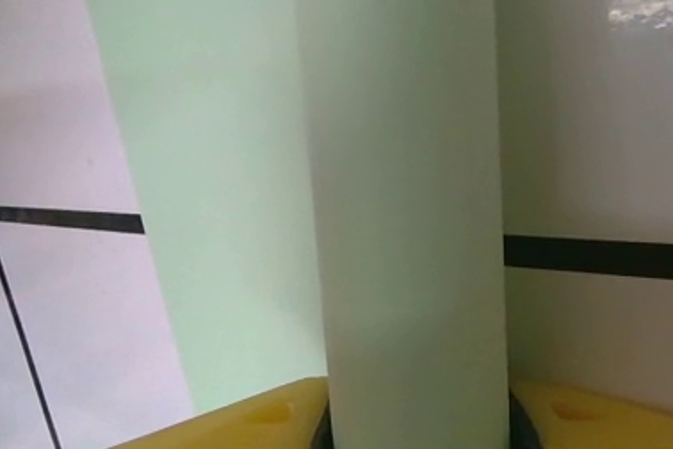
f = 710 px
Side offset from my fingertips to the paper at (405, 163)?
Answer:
0.3 cm to the left
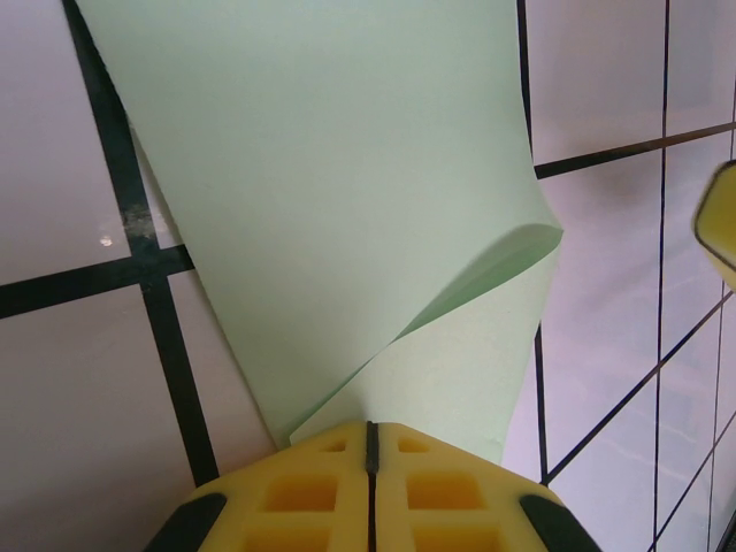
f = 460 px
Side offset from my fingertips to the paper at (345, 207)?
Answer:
0.5 cm to the left
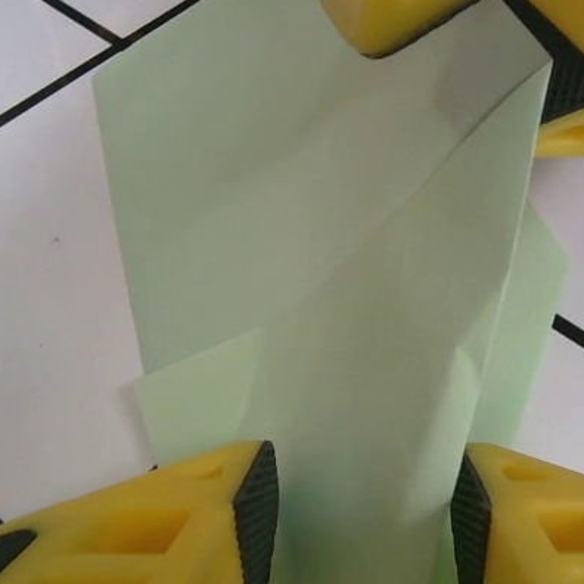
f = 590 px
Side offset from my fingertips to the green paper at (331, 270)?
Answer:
0.7 cm to the left
